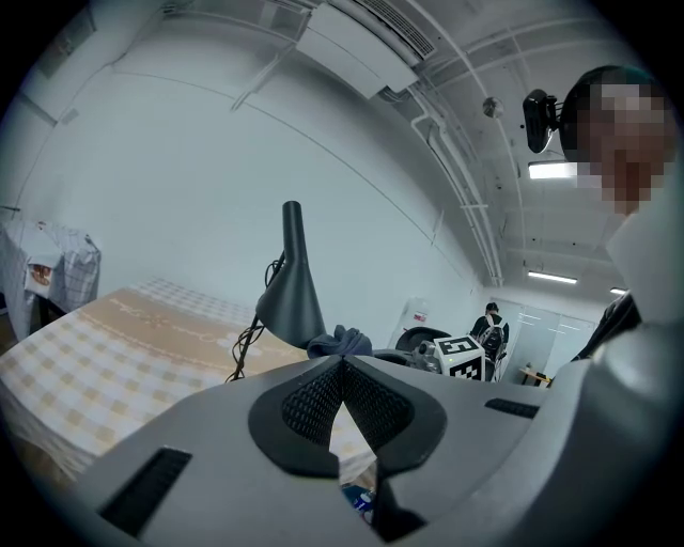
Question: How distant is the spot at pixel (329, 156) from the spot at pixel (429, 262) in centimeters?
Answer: 185 cm

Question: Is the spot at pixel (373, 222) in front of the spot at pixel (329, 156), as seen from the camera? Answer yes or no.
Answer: No

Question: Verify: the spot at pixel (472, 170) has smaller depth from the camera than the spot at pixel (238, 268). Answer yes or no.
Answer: No

